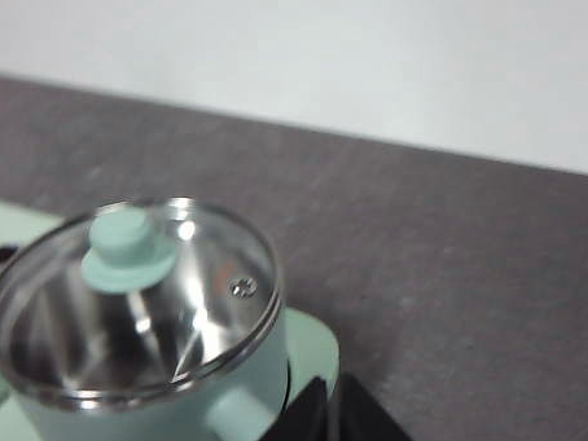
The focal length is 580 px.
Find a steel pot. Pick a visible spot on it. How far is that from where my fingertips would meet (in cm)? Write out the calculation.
Where the fingertips would meet: at (334, 395), depth ≈ 12.3 cm
Steel pot: at (166, 387), depth ≈ 27.0 cm
Ahead = object depth − fingertip depth = 27.0 − 12.3 = 14.7 cm
Right of the fingertips ≈ -7.6 cm
Down from the fingertips ≈ 3.1 cm
Straight-line distance = √(ahead² + right² + down²) = √(14.7² + (-7.6)² + 3.1²) = 16.8 cm
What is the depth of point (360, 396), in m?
0.110
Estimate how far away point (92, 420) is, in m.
0.275
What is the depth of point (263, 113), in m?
0.818
